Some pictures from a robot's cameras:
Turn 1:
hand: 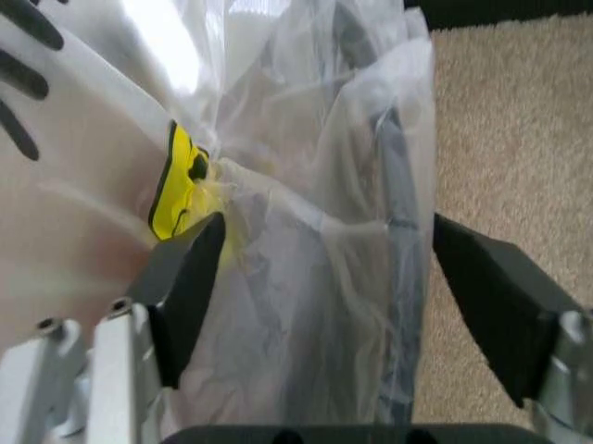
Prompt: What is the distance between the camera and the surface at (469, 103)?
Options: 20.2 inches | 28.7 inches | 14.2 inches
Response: 14.2 inches

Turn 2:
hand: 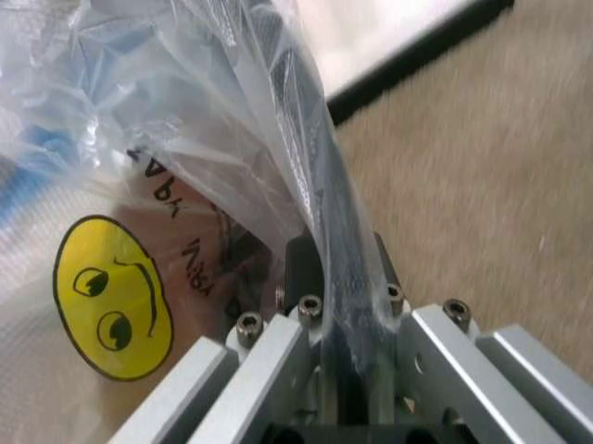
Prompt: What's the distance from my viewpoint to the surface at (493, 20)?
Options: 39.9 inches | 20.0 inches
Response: 20.0 inches

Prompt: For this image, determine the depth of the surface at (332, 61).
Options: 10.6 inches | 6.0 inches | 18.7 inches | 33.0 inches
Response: 18.7 inches

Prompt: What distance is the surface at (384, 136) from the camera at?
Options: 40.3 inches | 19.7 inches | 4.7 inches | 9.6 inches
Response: 19.7 inches

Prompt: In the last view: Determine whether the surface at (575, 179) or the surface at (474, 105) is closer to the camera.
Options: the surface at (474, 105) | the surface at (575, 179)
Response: the surface at (575, 179)

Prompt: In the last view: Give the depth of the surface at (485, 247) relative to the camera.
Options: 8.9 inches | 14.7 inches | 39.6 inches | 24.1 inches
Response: 14.7 inches

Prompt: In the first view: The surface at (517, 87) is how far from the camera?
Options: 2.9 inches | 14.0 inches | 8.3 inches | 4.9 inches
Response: 14.0 inches

